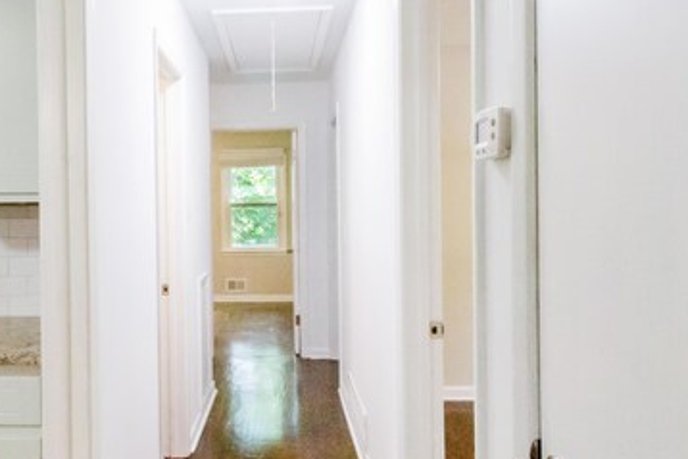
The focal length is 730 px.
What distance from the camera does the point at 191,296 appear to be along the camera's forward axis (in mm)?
4059

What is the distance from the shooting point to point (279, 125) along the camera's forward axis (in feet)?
20.8

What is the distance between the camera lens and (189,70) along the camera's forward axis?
4119 millimetres

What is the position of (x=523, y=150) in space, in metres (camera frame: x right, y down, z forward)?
(0.28, -0.12, 1.21)

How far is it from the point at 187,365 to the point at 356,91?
1.75 m

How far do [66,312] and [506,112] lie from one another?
1.18 meters

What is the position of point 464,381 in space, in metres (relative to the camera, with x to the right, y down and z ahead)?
(0.83, 1.08, 5.19)

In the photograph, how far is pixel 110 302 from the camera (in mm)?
2107

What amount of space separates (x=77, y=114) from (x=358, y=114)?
7.46 feet

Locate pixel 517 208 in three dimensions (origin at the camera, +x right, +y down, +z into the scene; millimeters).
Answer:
(269, -30, 1198)

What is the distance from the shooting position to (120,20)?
93.6 inches

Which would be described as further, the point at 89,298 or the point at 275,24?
the point at 275,24

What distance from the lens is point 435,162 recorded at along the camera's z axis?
247cm

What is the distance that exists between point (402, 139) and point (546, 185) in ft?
4.50

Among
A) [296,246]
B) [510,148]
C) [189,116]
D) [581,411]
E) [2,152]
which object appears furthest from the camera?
[296,246]

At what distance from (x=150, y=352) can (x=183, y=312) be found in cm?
110

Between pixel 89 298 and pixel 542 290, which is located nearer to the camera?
pixel 542 290

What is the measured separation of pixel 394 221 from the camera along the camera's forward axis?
8.61 ft

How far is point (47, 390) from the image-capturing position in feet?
5.87

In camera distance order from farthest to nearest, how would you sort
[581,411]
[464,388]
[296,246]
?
[296,246] > [464,388] > [581,411]

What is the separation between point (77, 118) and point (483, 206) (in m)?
1.03

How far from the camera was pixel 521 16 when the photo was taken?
3.94ft

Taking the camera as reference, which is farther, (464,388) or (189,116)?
(464,388)
